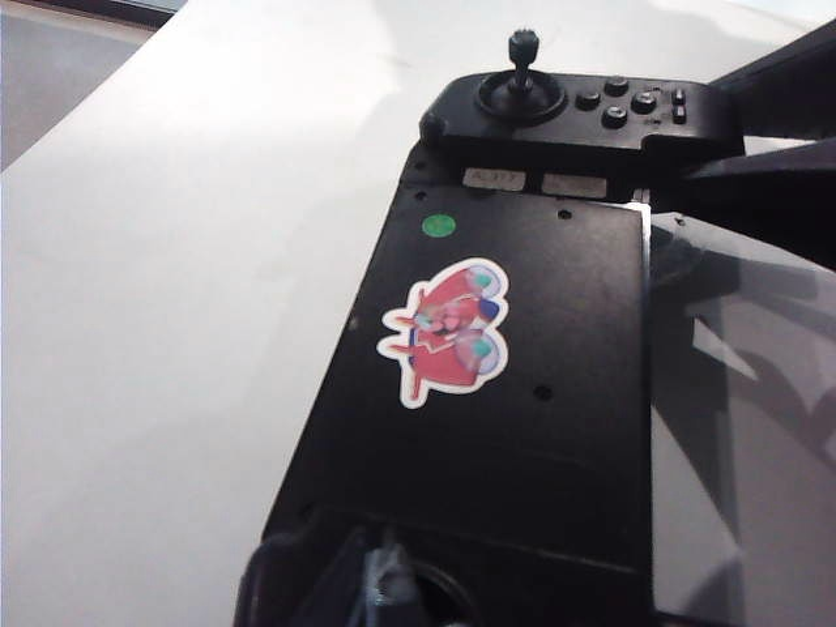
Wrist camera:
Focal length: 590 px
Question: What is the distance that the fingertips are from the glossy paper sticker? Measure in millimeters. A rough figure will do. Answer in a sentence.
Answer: Distance is 68 millimetres.

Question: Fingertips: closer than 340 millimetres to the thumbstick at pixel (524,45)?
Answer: Yes.

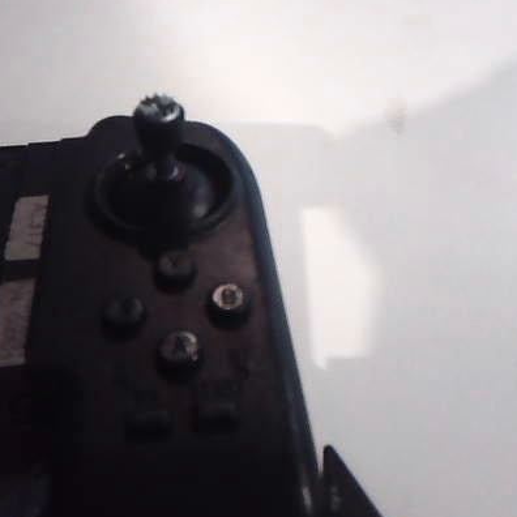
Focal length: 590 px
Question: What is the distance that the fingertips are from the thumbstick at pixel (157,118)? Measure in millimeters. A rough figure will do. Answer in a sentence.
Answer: Distance is 57 millimetres.

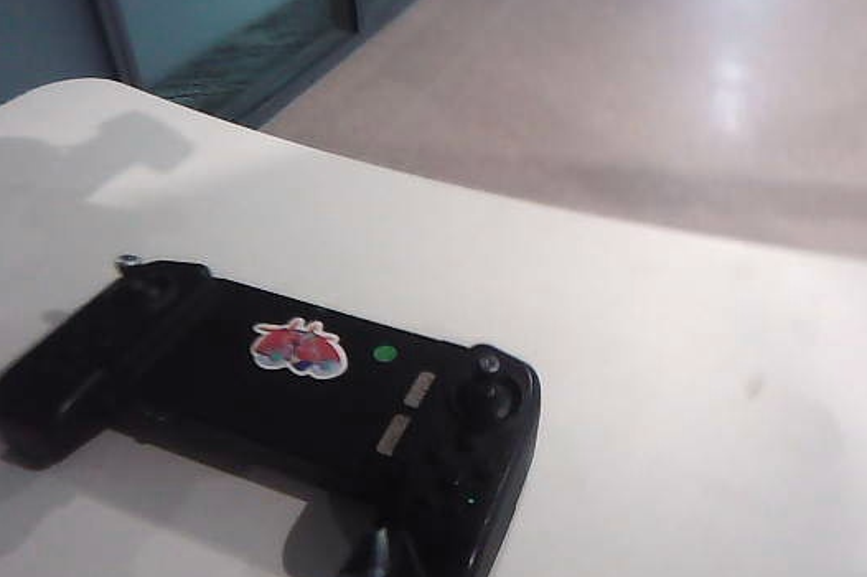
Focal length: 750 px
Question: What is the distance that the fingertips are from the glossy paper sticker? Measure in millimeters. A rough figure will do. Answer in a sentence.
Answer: Distance is 246 millimetres.

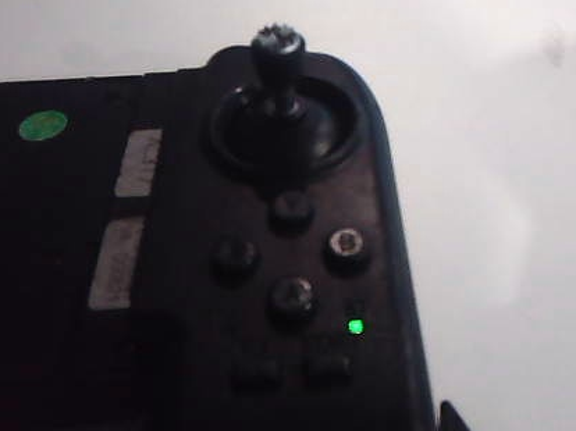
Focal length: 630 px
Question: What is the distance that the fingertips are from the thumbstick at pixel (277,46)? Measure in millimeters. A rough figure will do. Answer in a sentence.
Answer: Distance is 58 millimetres.

